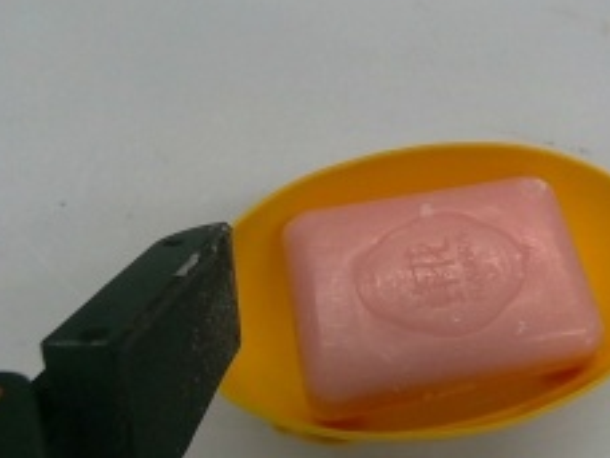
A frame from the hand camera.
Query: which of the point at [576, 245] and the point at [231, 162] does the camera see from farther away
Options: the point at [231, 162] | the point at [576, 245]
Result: the point at [231, 162]
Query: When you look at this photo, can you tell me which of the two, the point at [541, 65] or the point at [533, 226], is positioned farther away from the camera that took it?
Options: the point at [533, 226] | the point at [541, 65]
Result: the point at [541, 65]
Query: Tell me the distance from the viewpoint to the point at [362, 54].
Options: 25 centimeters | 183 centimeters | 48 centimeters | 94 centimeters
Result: 25 centimeters
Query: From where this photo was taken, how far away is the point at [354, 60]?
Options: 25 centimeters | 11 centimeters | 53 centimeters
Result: 25 centimeters
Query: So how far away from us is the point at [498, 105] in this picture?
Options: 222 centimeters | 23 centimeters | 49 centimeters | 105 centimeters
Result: 23 centimeters
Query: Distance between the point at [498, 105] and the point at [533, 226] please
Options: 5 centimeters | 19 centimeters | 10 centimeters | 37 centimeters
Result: 10 centimeters
